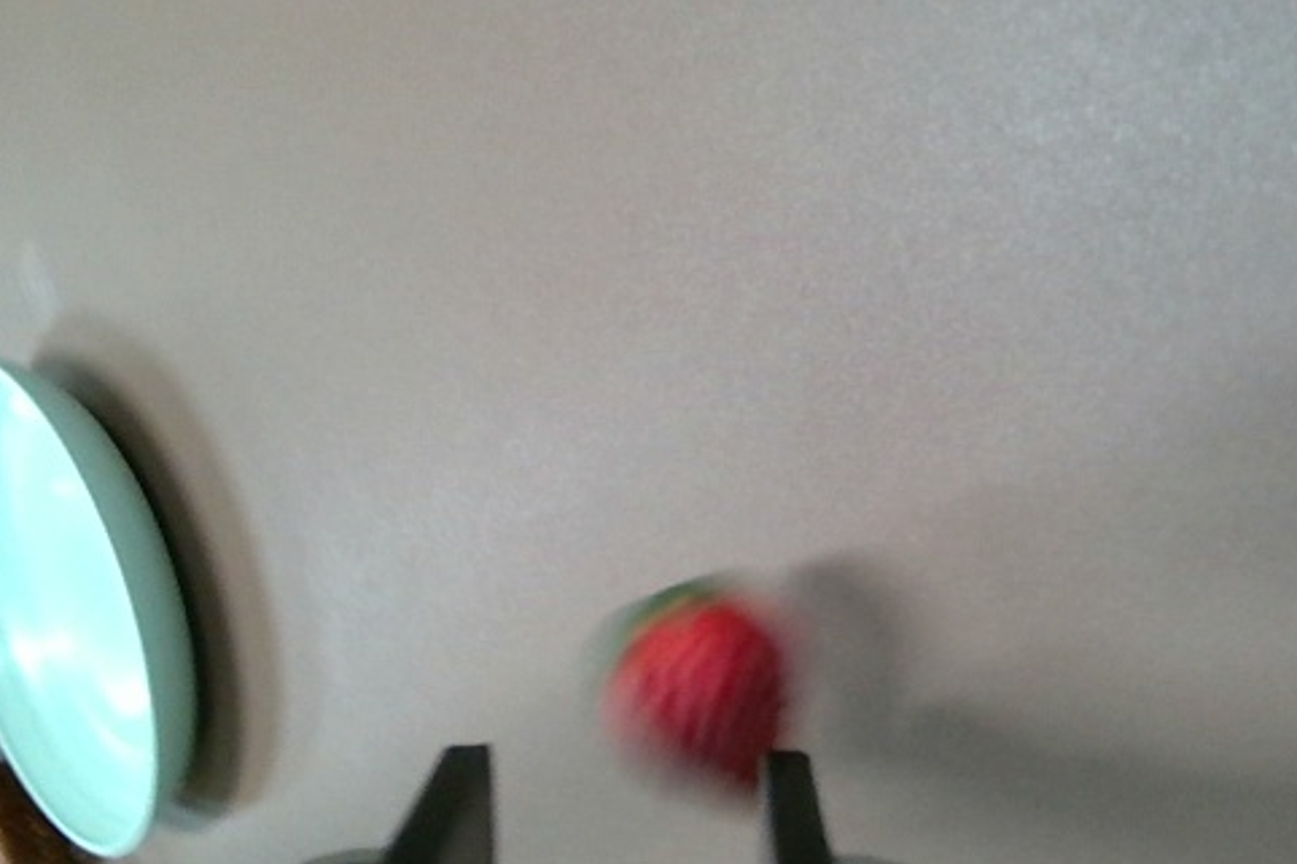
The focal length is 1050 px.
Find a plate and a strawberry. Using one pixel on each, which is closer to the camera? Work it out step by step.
Plate: at (49, 547), depth ≈ 46.2 cm
Strawberry: at (695, 701), depth ≈ 17.4 cm
Compare the depths: 17.4 < 46.2
Closer to the camera: strawberry
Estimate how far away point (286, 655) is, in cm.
35.3
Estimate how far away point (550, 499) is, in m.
0.25
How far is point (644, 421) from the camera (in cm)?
22.7
